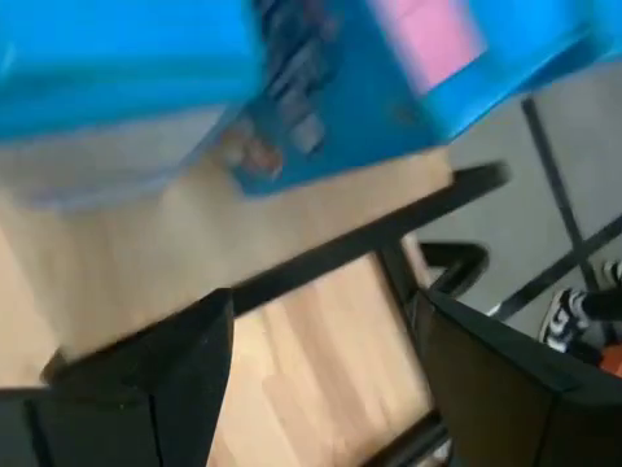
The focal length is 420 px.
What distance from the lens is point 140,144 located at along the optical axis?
74 mm

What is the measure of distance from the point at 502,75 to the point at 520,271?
1614 mm

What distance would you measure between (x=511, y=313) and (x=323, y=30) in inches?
63.45

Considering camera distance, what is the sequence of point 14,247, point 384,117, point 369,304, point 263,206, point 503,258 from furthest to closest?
point 503,258, point 369,304, point 14,247, point 263,206, point 384,117

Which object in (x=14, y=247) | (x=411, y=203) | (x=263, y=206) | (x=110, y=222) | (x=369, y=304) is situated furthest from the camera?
(x=369, y=304)

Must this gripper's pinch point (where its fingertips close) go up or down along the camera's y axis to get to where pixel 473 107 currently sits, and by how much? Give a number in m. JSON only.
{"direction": "up", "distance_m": 0.040}

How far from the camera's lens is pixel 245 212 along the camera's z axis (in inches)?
6.73

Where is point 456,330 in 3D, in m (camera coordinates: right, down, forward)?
(0.029, 0.019, 0.084)

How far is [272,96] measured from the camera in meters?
0.10

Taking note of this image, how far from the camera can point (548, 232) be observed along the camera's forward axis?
5.183 ft

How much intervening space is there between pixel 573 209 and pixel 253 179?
180.4 centimetres

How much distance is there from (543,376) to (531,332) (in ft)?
5.54

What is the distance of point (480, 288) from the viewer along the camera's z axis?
1.43 metres

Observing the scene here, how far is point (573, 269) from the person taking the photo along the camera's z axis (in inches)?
64.25

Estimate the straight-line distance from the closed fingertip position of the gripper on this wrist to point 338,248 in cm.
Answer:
6.9

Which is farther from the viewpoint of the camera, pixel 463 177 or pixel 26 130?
pixel 463 177

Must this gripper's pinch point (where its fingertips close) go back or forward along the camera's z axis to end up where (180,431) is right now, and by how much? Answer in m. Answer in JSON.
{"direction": "back", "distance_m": 0.042}

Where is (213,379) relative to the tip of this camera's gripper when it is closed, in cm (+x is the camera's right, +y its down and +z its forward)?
(-2.5, 1.0, -2.5)

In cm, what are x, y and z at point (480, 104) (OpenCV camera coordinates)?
(2.7, -2.1, 7.0)

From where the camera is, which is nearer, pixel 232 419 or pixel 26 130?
pixel 26 130

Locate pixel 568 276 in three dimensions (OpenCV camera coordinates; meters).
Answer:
(0.969, 0.164, 1.620)

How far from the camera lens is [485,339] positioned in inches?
3.00

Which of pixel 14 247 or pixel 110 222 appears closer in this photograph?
pixel 110 222

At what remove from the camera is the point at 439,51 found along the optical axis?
0.07 metres

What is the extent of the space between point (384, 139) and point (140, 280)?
0.368 ft

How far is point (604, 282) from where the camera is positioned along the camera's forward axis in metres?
1.70

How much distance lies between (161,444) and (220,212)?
11.4 cm
